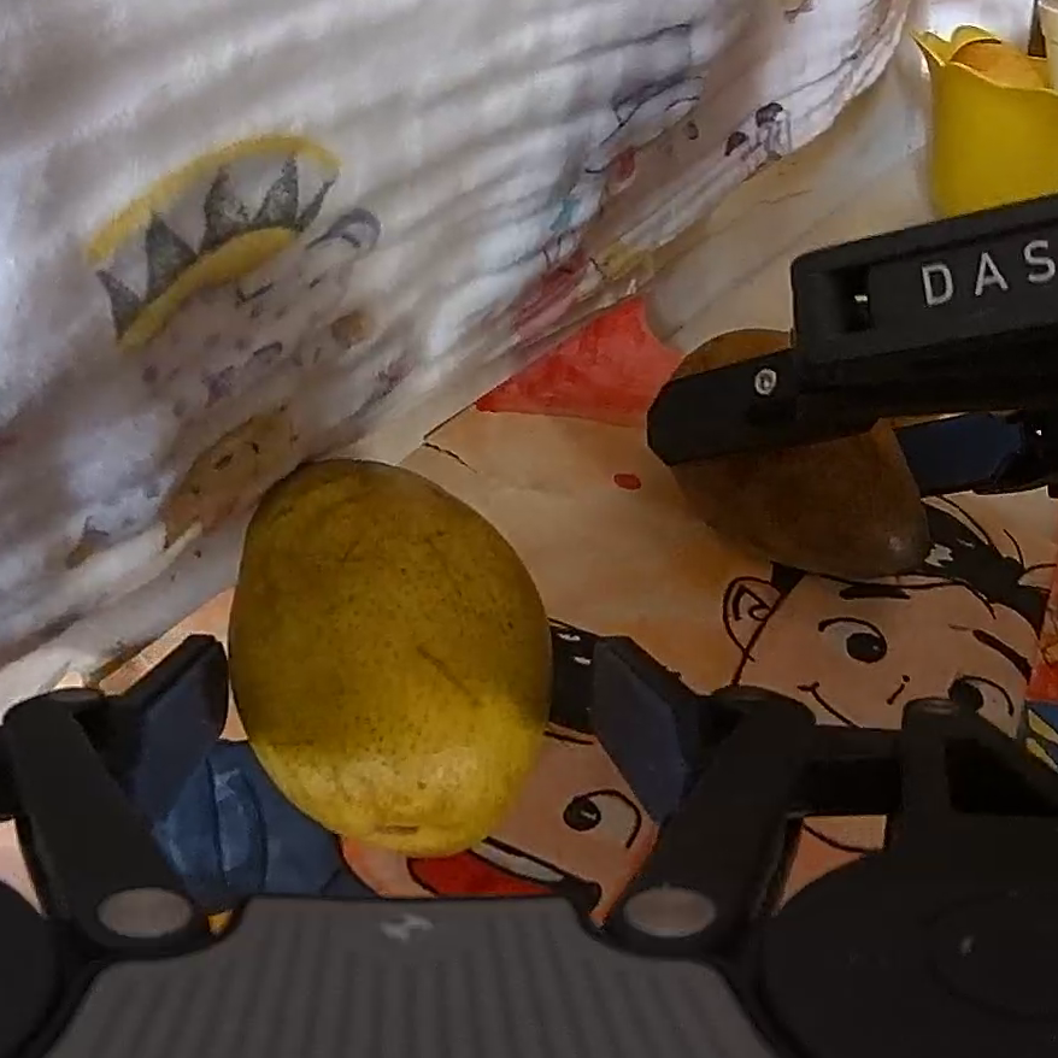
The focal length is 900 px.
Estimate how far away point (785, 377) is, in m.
0.153
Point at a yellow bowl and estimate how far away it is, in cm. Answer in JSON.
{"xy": [999, 141], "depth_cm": 30.4}
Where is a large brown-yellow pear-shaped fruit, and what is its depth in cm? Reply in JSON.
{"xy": [389, 652], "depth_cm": 12.3}
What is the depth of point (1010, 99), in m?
0.286
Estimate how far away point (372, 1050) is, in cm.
4.4
